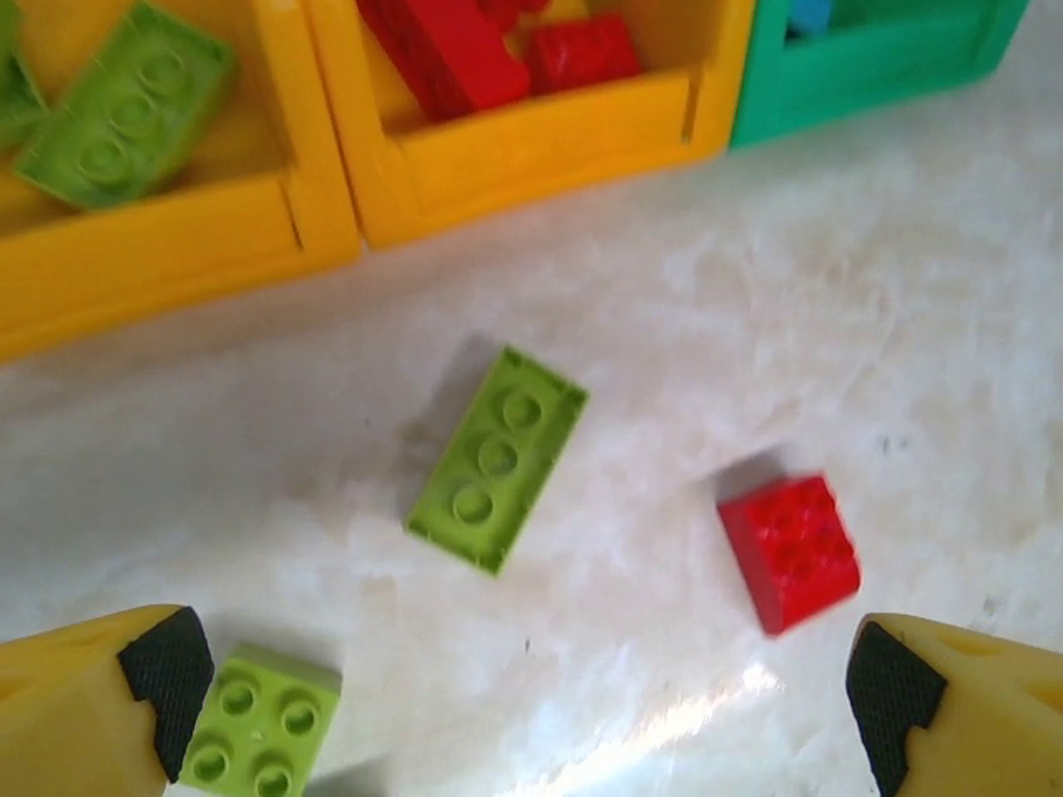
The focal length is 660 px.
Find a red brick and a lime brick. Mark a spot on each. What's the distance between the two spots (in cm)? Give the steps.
Red brick: pixel (789, 552), depth ≈ 20.7 cm
Lime brick: pixel (499, 457), depth ≈ 20.0 cm
Gap across the image ≈ 9.7 cm
Depth gap = 20.7 − 20.0 = 0.7 cm
Total distance = √(gap across the image² + depth gap²) = √(9.7² + 0.7²) = 9.7 cm
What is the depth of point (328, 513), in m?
0.196
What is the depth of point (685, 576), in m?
0.218
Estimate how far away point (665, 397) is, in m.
0.226
